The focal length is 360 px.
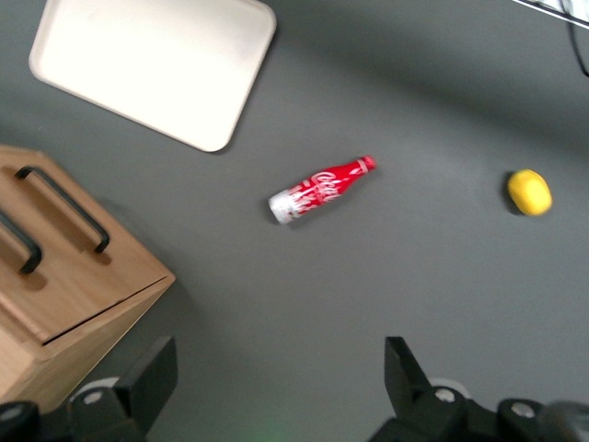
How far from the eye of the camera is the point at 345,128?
62.8 cm

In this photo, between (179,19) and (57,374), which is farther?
(179,19)

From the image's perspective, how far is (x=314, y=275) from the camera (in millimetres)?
658

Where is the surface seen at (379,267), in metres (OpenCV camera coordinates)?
(0.149, 0.085, 0.653)

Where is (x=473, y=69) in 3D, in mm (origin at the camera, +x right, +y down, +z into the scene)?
(304, -264, 611)

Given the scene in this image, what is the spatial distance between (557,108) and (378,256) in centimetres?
40.4

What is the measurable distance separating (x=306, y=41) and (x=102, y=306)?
52.5 centimetres

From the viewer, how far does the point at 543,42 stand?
0.603m

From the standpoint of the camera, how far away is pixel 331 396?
2.244 feet

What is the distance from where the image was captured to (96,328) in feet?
1.383

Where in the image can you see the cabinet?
(84, 286)

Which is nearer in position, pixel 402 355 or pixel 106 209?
pixel 402 355

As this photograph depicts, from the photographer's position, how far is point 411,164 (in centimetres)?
63.1

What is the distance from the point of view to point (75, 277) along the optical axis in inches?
17.96

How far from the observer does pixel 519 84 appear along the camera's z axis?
2.006ft

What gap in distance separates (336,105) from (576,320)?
597 millimetres

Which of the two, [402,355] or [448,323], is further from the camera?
[448,323]

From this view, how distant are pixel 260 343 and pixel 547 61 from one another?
717 mm
